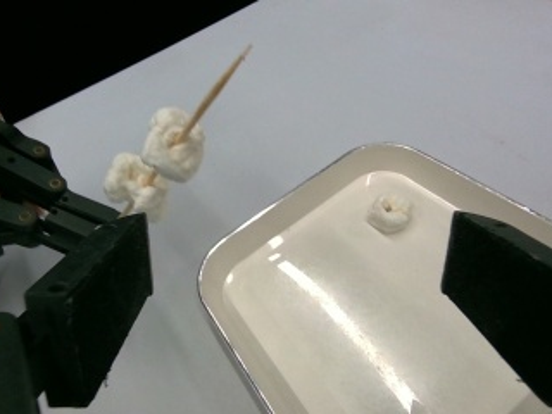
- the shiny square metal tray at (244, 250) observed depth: 9in
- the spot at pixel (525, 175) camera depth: 8in
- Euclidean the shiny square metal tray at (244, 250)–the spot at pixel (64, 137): 11in
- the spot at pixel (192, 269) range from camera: 9in
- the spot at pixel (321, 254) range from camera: 8in
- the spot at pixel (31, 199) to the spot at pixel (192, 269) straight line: 4in
